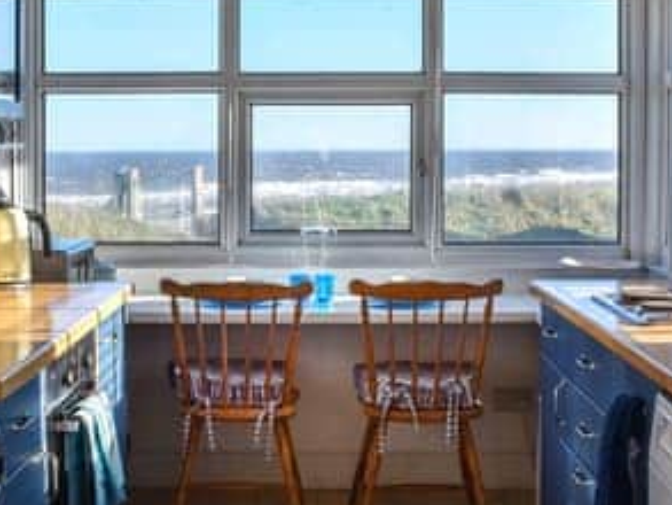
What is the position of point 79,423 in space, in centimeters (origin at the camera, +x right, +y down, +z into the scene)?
(-59, 39, 296)

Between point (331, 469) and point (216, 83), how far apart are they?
5.06 ft

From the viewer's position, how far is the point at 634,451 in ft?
8.84

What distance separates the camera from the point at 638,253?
200 inches

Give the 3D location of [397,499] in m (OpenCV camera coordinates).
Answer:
(0.22, 0.89, 4.75)

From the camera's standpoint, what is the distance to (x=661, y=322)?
3058mm

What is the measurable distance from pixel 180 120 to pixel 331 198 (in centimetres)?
67

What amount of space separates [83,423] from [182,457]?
1.86 m

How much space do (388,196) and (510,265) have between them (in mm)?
544

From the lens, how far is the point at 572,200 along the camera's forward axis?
515 centimetres

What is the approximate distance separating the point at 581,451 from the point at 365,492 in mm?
1093

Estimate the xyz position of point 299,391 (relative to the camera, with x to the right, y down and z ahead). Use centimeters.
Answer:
(-13, 48, 452)

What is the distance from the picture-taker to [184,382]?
13.6 ft

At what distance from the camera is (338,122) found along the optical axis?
511 centimetres

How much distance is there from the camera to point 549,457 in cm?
384

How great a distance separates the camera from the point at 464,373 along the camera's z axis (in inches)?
167

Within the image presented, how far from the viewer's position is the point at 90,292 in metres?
3.74

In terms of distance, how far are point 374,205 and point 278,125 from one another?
49 cm
